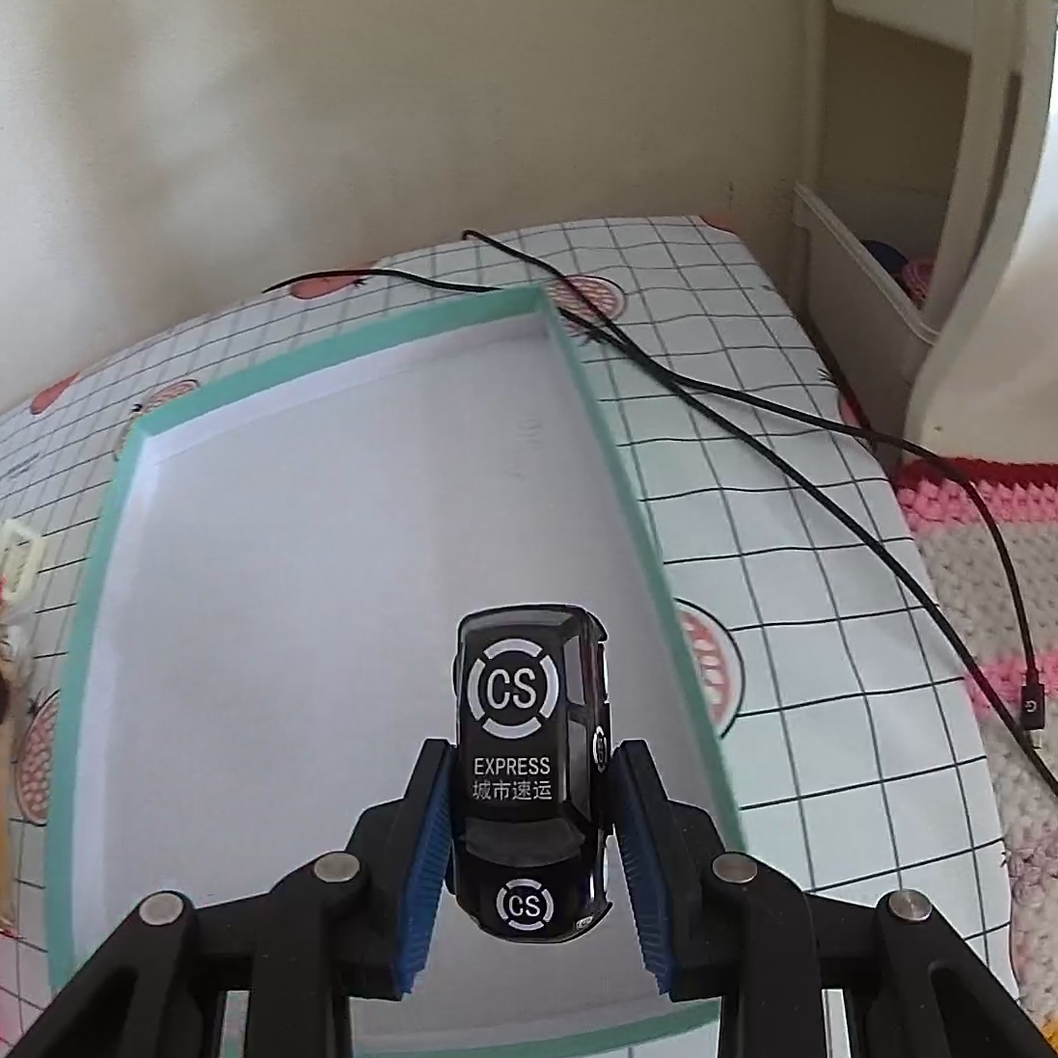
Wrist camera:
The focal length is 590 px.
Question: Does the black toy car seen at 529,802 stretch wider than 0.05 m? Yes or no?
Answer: No.

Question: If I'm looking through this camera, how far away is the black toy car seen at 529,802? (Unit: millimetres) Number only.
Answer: 107

